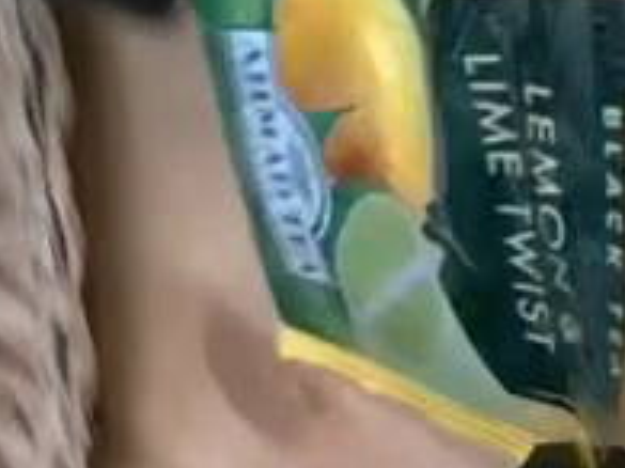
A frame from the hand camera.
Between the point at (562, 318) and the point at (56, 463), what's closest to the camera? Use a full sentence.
Between the point at (562, 318) and the point at (56, 463), the one closer to the camera is the point at (562, 318).
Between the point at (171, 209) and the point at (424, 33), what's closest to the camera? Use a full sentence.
Between the point at (171, 209) and the point at (424, 33), the one closer to the camera is the point at (424, 33).
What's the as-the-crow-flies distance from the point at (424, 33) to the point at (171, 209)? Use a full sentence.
The direct distance between the point at (424, 33) and the point at (171, 209) works out to 7.1 cm.
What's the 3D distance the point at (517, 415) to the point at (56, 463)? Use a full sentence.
Measured point to point, the point at (517, 415) and the point at (56, 463) are 10.9 cm apart.
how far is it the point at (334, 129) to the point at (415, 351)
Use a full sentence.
Measured point to point, the point at (334, 129) and the point at (415, 351) are 2.7 cm apart.
